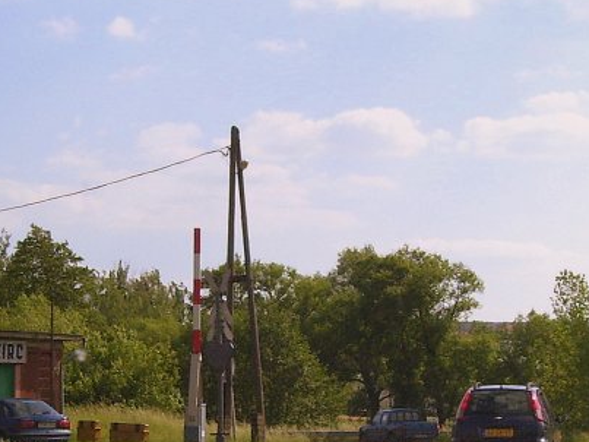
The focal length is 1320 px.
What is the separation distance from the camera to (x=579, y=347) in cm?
6022

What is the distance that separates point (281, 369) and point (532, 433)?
44.9 m

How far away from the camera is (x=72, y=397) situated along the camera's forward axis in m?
53.1

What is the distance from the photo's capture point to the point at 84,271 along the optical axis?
75.8 m

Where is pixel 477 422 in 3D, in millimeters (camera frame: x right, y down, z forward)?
(3304, 3637, 23793)

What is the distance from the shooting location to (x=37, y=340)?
41.2 meters

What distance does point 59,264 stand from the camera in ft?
243

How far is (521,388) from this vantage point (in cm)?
2400

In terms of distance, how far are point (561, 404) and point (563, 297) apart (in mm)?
5464

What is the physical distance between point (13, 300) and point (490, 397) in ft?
174

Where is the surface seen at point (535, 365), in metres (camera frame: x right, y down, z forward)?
(13.34, 7.97, 72.95)

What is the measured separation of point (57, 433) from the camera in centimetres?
3135

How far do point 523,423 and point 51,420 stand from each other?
12.8 meters

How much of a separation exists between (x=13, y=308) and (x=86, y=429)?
30088 mm

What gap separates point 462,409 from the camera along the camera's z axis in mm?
24170

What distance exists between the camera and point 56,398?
4192cm

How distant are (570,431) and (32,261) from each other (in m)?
32.8

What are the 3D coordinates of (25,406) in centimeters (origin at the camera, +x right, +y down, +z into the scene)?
(-649, 446, 3151)
